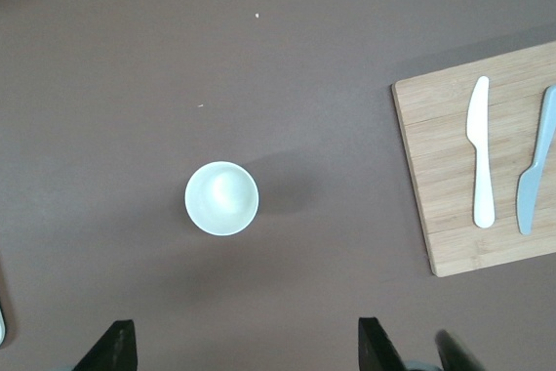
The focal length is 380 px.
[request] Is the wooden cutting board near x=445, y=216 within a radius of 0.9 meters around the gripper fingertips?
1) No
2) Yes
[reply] 2) Yes
